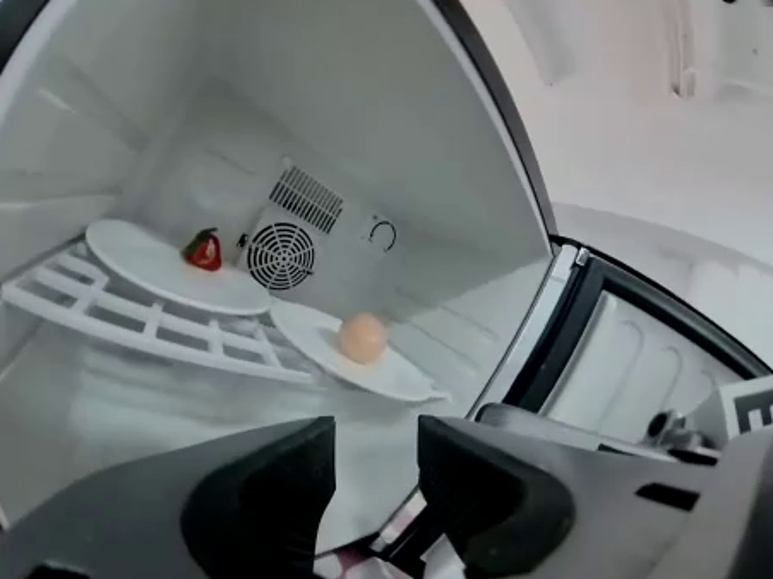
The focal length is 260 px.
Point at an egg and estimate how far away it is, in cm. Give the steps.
Pixel: (362, 340)
Opposite edges: (338, 339), (386, 339)
Span in the image = 386 - 338 = 48 px
Actual span ~ 4.0 cm
Depth = focal length * actual span / span in the image = 260 * 4.0 / 48 = 21.7 cm
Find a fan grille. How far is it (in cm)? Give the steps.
Pixel: (281, 250)
Opposite edges: (247, 256), (314, 256)
Span in the image = 314 - 247 = 67 px
Actual span ~ 7.7 cm
Depth = focal length * actual span / span in the image = 260 * 7.7 / 67 = 29.9 cm
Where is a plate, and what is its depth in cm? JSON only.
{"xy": [144, 247], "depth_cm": 16.3}
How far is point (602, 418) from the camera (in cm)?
20.2
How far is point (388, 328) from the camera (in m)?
0.374
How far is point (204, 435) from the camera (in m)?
0.272
